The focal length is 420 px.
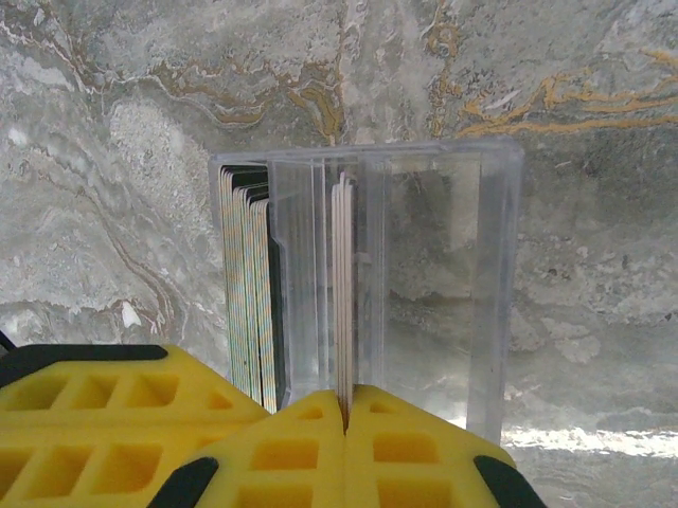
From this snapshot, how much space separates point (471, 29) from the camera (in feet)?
0.412

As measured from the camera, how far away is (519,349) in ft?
0.443

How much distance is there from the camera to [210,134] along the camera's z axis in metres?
0.199

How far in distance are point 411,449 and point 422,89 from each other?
112mm

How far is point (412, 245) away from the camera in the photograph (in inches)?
5.84

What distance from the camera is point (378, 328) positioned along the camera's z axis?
0.533 ft

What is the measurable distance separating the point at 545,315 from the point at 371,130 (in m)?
0.086

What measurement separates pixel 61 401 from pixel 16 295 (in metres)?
0.381

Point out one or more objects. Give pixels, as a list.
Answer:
- clear plastic box (434, 276)
- upright card (342, 276)

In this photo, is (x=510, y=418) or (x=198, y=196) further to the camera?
(x=198, y=196)

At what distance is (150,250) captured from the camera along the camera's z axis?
0.801 ft

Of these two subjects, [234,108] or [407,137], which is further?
[234,108]

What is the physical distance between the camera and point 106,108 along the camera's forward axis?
0.801ft

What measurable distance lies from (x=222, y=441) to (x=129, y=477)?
25 mm

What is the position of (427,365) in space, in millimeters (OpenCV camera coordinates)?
(33, 42, 155)

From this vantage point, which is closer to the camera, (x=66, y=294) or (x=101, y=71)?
(x=101, y=71)

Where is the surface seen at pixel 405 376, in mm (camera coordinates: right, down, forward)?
(25, 47, 161)

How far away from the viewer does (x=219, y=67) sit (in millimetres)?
187
